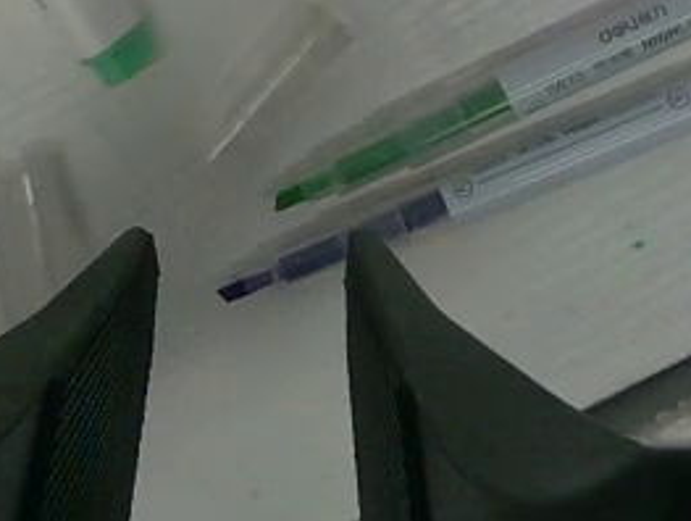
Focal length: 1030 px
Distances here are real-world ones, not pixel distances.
Query: how far between pixel column 340, row 77 and pixel column 74, row 17
Answer in a sentence.
Result: They're about 1.8in apart.
Query: how far between pixel column 332, row 56 and pixel column 571, row 280
Answer in a sentence.
Result: They're about 2.5in apart.
Query: how far between pixel column 474, row 353 and pixel column 676, row 314
Answer in a sentence.
Result: They're about 4.6in apart.
Query: Please report the distance between the lens and pixel column 332, row 56. Tell me briefly.
Result: 6.9in from the camera.
Query: How far off is pixel column 340, row 77 from whoever took this picture? Tell me briefly.
Result: 7.0in or so.
